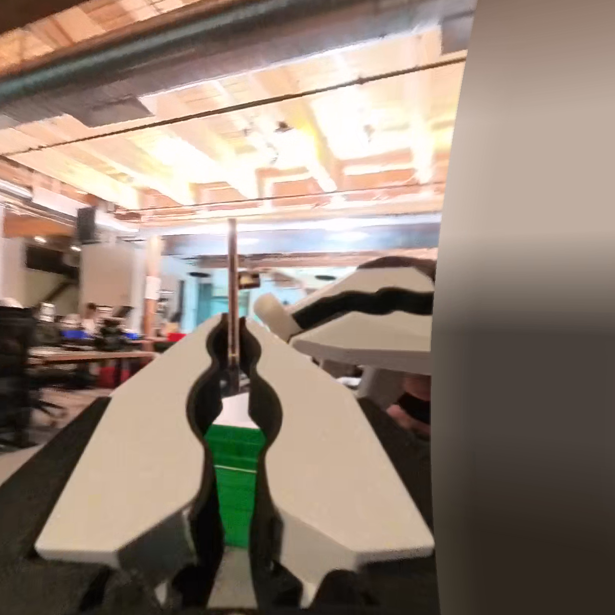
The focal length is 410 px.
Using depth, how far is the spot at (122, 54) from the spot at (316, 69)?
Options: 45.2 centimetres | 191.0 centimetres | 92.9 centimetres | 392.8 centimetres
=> 191.0 centimetres
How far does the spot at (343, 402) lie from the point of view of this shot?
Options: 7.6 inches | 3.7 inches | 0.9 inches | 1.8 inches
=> 3.7 inches
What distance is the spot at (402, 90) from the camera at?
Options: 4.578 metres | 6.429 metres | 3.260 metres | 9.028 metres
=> 4.578 metres
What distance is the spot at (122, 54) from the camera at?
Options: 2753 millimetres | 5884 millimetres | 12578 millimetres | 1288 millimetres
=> 2753 millimetres
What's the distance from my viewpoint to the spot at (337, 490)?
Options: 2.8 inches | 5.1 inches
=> 2.8 inches
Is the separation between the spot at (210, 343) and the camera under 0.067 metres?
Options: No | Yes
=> No
